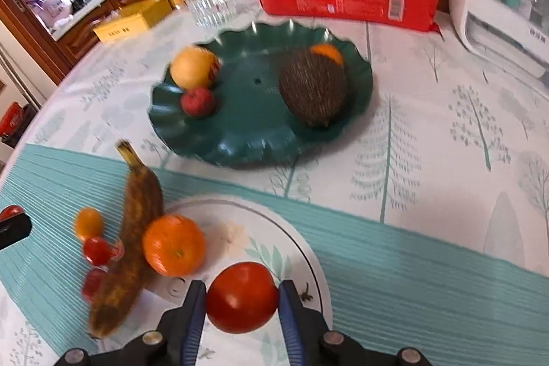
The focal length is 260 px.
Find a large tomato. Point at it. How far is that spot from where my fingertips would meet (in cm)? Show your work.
Where the fingertips would meet: at (244, 291), depth: about 12.9 cm
Large tomato: at (242, 297), depth: about 11.3 cm
Forward = object depth - fingertip depth = 11.3 - 12.9 = -1.6 cm
Right of the fingertips: about -0.1 cm
Down from the fingertips: about -0.2 cm
Total distance = sqrt(forward^2 + right^2 + down^2) = sqrt((-1.6)^2 + (-0.1)^2 + (-0.2)^2) = 1.6 cm
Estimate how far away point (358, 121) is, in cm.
22.5
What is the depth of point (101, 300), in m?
0.172
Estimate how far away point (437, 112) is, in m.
0.208
